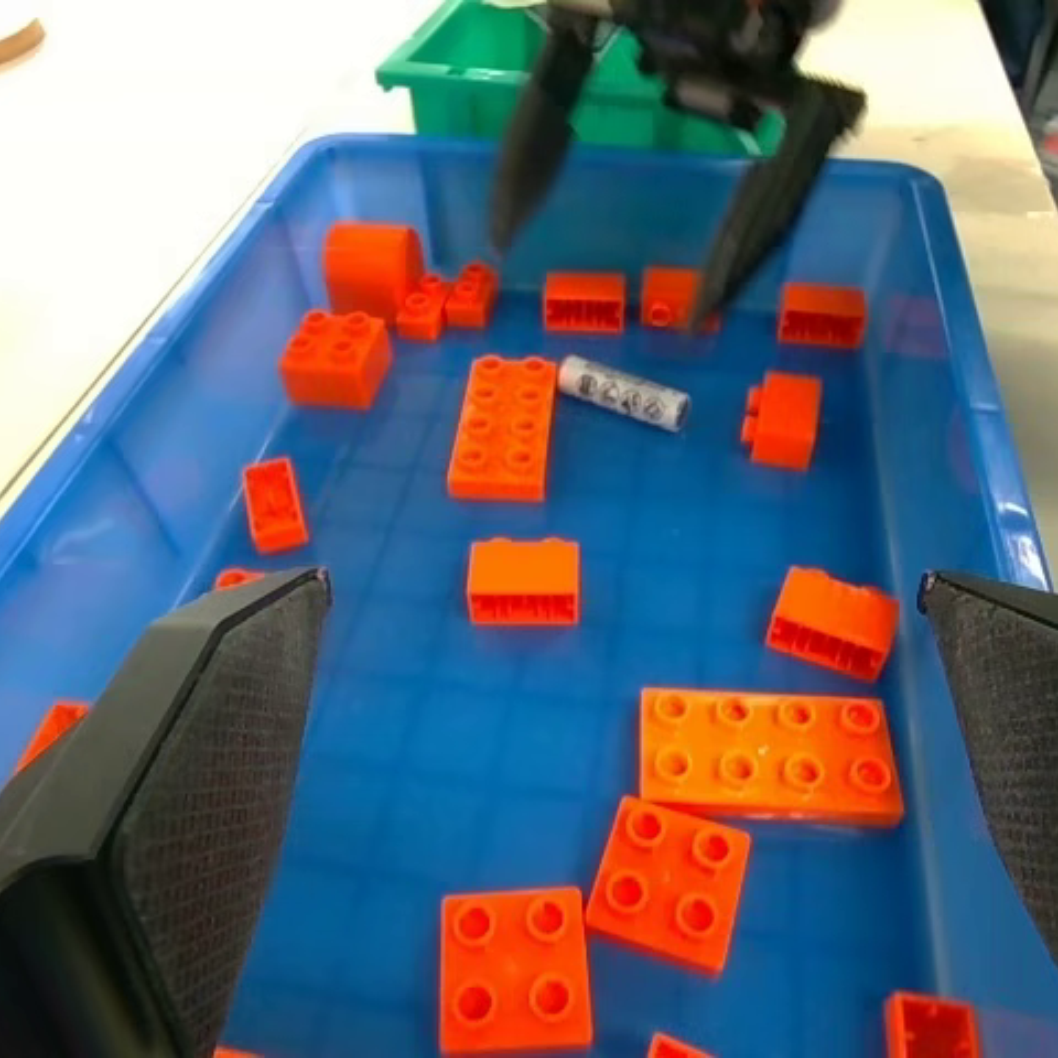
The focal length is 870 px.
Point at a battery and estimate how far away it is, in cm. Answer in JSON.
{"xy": [624, 395], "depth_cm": 29.4}
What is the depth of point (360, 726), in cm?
22.5
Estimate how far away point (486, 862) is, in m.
0.20
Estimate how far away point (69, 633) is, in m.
0.21
